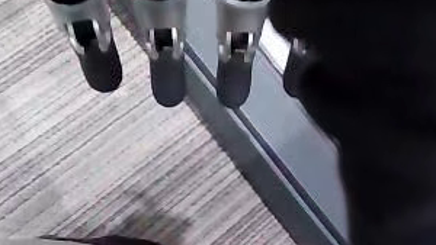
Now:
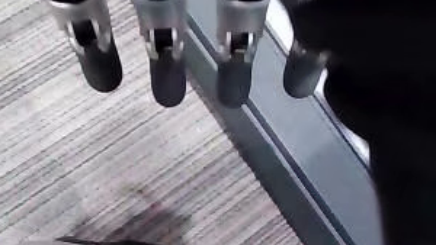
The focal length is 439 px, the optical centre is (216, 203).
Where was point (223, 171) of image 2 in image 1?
[203, 163]
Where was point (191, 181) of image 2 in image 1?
[171, 174]
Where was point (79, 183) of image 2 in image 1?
[57, 180]
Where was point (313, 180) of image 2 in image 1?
[288, 165]
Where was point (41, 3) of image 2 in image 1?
[9, 2]
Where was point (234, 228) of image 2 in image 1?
[216, 218]
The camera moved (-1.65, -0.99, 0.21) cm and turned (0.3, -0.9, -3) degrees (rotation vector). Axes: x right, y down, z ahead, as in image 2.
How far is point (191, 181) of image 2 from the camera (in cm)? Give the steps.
In image 1: (171, 174)
Lens distortion: small
Corrected for the turn = (171, 174) rotated by (-0.3, 0.9, 3) degrees = (179, 174)
Parallax in x = 179 − 191 = -12 px
Pixels from centre = 179 − 216 = -37 px
Depth = (focal length × move right − pixels from centre × move ahead) ÷ parallax = (439 × (-1.65) − (-37) × 0.21) ÷ (-12) = (-724.35 − (-7.77)) ÷ (-12) = -716.58 ÷ (-12) = 59.7 cm
